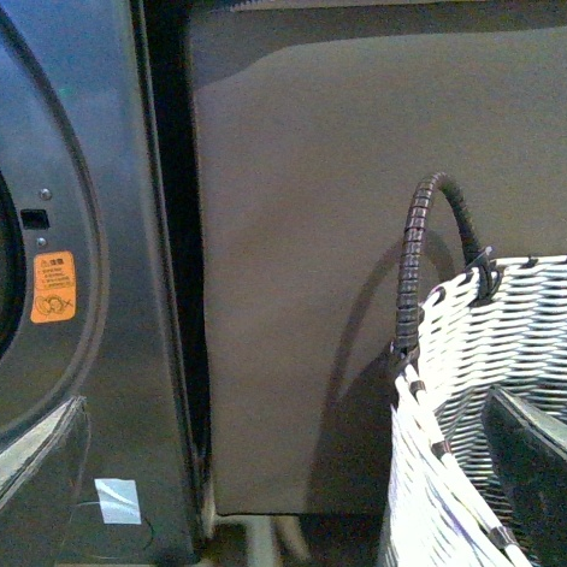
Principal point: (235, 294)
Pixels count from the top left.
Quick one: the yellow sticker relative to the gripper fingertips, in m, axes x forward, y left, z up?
(0.264, 0.145, 0.043)
